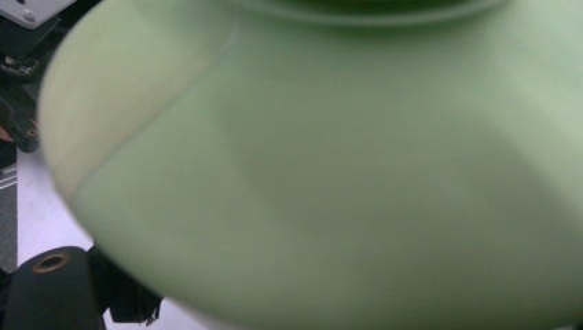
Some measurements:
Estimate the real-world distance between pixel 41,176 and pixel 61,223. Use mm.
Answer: 60
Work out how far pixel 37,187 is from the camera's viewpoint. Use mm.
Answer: 252
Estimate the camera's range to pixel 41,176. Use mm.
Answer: 260
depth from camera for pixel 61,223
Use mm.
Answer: 231
